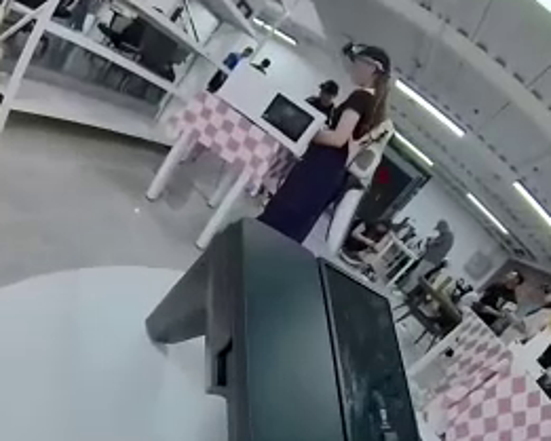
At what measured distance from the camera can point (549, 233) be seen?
4468mm

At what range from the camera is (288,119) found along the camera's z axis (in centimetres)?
171.7

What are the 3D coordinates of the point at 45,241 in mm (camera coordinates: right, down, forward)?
(-909, 42, 1116)

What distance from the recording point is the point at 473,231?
4.999 metres

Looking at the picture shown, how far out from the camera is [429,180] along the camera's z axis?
211.95 inches

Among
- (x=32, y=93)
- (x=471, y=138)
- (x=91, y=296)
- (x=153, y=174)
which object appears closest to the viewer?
(x=91, y=296)

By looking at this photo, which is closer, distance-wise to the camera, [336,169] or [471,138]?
[336,169]

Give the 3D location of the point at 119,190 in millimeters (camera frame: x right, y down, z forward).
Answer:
(-956, -212, 1899)

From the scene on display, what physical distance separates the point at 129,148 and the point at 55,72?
903 millimetres

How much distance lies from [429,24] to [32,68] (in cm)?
367.2

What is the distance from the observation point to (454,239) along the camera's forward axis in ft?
16.854

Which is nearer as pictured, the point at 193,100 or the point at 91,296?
the point at 91,296

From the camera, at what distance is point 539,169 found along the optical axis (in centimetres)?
381.1

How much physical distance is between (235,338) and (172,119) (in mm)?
2058

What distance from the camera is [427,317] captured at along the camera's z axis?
10.116ft

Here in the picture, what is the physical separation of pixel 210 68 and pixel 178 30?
92.3 centimetres

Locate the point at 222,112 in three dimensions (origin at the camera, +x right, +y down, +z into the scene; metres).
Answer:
(-0.294, -0.619, 1.838)

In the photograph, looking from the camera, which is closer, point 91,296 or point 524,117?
point 91,296

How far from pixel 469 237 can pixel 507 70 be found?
2.952m

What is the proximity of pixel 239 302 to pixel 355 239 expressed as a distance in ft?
16.512

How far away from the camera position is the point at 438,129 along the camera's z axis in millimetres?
5292

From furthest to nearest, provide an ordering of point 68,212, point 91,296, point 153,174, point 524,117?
point 524,117 → point 153,174 → point 68,212 → point 91,296

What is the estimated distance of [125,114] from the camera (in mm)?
2682
